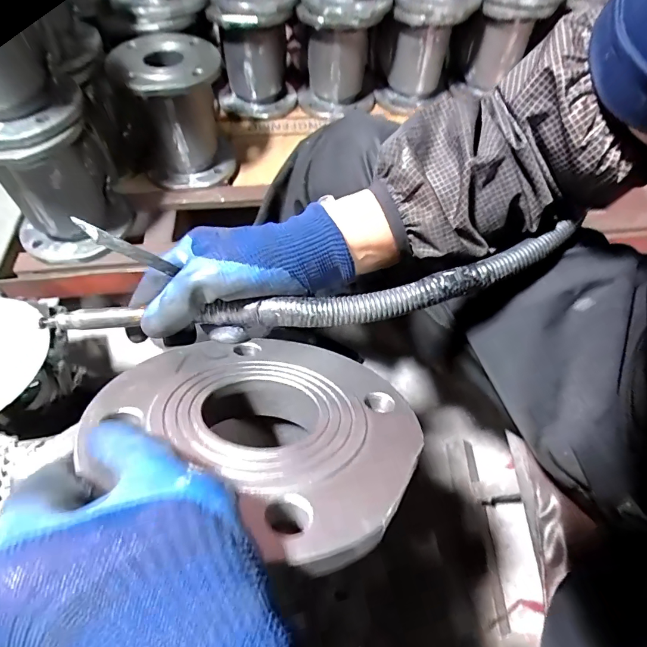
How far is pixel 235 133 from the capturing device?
0.92m

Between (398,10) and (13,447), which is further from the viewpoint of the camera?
(398,10)

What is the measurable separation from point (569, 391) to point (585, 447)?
46mm

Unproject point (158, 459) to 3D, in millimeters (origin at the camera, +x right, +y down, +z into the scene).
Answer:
(-59, 49, 148)

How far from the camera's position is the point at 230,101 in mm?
967

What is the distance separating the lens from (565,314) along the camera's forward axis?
1.083ft

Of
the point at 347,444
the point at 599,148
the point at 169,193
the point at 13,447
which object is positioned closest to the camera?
the point at 347,444

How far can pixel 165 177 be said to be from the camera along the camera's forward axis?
2.569 ft

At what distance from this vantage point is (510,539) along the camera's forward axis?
578 mm

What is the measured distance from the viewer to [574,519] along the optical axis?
0.36 m

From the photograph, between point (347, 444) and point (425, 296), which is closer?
point (347, 444)

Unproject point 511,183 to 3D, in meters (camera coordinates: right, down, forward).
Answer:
(0.127, -0.095, 0.280)

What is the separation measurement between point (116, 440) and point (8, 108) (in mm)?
539

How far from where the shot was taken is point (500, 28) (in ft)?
2.81

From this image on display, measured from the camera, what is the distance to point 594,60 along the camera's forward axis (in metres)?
0.23

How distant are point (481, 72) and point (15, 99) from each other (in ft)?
2.94

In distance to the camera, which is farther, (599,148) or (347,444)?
(599,148)

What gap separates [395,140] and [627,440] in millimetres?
255

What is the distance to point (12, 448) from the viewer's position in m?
0.43

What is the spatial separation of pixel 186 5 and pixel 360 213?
668mm

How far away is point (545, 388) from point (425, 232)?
0.17m

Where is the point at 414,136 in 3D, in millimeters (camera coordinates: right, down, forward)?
(64, -130, 288)

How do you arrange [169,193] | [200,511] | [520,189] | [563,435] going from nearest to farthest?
[200,511] → [520,189] → [563,435] → [169,193]
